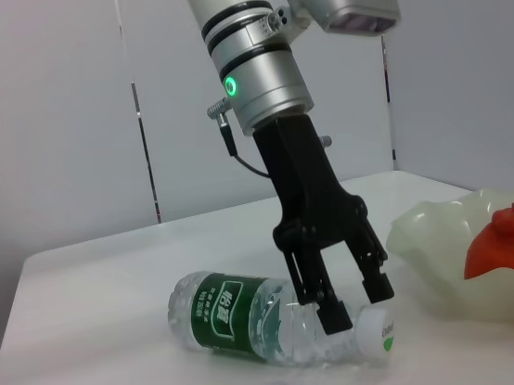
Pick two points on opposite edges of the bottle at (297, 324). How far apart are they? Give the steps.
True size ≈ 17.8 cm
Edge pixels: (168, 303), (393, 341)
Size in the image = √((393 − 168)² + (341 − 303)²) = 228 px
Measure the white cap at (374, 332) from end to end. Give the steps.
True size ≈ 3.5 cm
Edge pixels: (374, 308), (374, 361)
Size in the image = 361 − 308 = 53 px
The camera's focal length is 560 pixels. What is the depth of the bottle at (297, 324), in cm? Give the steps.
Depth = focal length × true size ÷ size in the image = 560 × 17.8 ÷ 228 = 43.7 cm
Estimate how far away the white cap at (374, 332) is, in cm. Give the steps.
Depth = focal length × true size ÷ size in the image = 560 × 3.5 ÷ 53 = 37.0 cm
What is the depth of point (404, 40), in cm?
85.7
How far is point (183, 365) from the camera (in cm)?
44.3
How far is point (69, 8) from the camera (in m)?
0.788
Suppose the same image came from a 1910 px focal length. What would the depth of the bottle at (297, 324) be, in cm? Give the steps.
Depth = focal length × true size ÷ size in the image = 1910 × 17.8 ÷ 228 = 149.1 cm
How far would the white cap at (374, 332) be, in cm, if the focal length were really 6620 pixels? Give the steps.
Depth = focal length × true size ÷ size in the image = 6620 × 3.5 ÷ 53 = 437.2 cm
